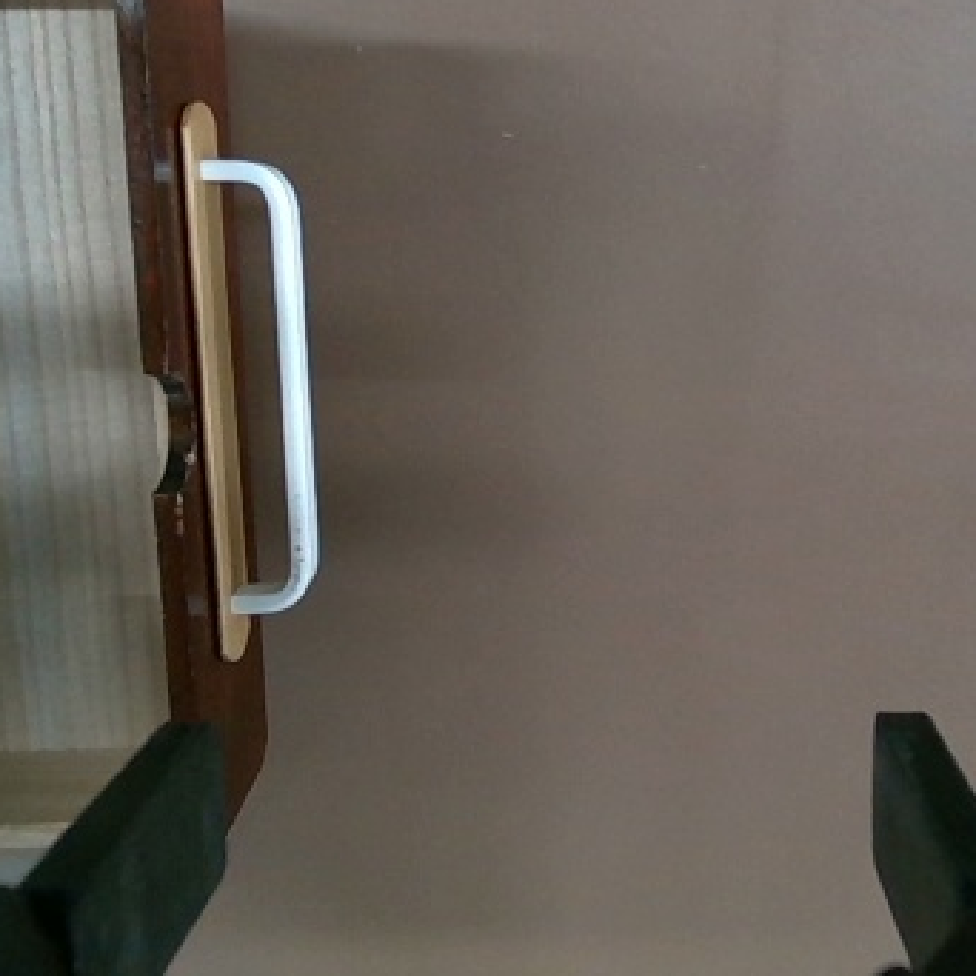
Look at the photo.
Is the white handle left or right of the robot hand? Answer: I'd say left.
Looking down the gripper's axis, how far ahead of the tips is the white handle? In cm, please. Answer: Around 24.9 cm to go.
